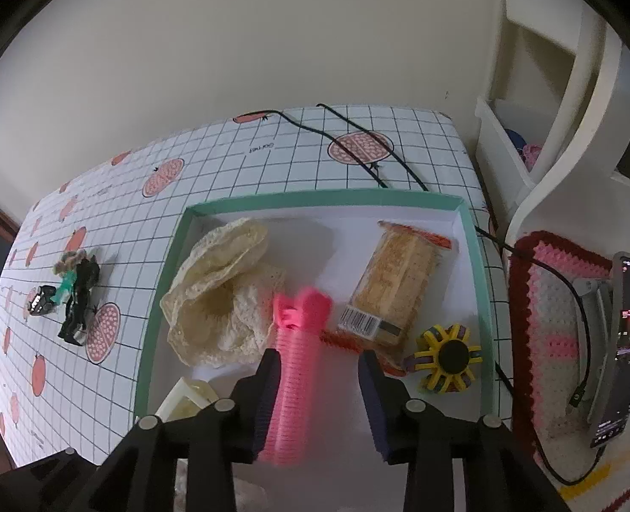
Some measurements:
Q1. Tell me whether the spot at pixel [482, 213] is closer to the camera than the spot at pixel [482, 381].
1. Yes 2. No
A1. 2. No

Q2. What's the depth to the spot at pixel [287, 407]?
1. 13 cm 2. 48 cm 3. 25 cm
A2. 1. 13 cm

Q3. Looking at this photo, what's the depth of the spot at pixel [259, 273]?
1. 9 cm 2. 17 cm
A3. 2. 17 cm

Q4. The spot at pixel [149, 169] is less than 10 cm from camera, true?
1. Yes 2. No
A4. 2. No

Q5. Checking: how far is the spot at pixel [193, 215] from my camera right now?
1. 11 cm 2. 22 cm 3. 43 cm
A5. 2. 22 cm

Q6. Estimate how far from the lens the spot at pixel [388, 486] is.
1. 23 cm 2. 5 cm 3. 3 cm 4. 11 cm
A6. 4. 11 cm

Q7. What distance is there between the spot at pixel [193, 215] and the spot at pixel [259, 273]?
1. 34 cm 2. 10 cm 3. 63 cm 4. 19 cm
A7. 2. 10 cm

